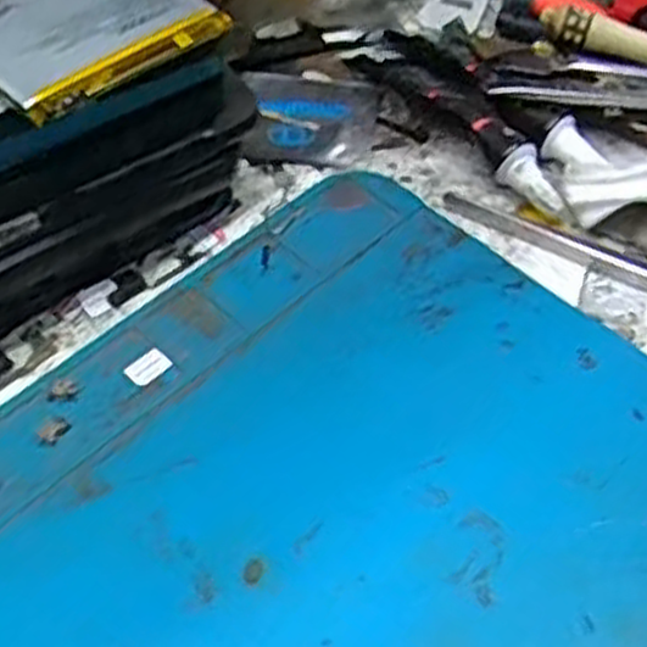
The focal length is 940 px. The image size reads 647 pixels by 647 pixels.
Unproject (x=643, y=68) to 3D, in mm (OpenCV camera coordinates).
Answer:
(118, -94, 345)

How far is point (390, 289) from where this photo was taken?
1.012 ft

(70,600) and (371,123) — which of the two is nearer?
(70,600)

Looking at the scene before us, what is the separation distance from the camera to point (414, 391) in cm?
28.5

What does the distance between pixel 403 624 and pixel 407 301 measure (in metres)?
0.11

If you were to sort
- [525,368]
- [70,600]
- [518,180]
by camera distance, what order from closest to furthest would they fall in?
[70,600], [525,368], [518,180]

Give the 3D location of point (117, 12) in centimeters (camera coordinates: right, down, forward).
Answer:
(-5.5, -8.3, 27.2)

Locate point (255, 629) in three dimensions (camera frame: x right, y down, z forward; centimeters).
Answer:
(-1.8, 8.0, 24.3)

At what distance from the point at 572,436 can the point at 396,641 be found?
8.2 centimetres

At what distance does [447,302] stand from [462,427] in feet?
0.15

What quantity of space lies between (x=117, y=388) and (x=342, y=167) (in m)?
0.12

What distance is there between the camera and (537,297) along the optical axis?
30.0 centimetres

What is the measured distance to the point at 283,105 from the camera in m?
0.36

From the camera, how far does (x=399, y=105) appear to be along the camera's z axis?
0.36 meters

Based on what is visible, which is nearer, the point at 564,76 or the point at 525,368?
the point at 525,368

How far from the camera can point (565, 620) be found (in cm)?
23.5

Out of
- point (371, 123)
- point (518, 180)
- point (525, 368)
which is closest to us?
point (525, 368)

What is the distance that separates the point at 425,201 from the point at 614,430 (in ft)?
0.36

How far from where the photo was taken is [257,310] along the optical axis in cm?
30.5

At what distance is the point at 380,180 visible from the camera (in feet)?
1.11

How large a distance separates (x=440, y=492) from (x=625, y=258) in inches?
4.15

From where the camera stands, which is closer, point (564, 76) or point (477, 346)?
point (477, 346)

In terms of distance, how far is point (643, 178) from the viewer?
0.30m
